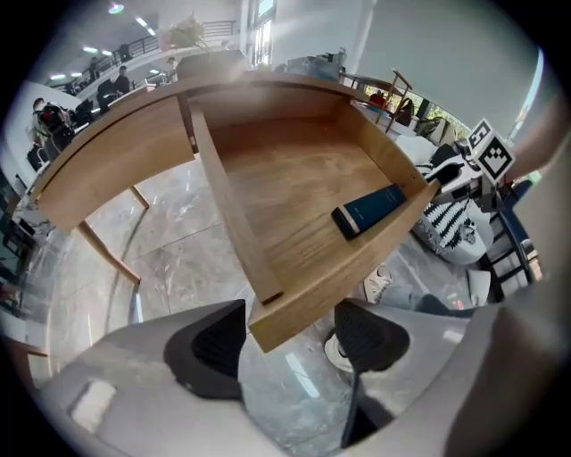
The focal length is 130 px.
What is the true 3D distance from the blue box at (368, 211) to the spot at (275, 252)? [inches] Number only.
5.3
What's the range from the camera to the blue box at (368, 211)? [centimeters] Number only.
16.7
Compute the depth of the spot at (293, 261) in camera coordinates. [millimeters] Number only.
142
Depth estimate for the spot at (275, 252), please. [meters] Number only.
0.143
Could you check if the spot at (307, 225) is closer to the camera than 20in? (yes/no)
Yes
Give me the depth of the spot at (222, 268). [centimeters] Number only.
40.4
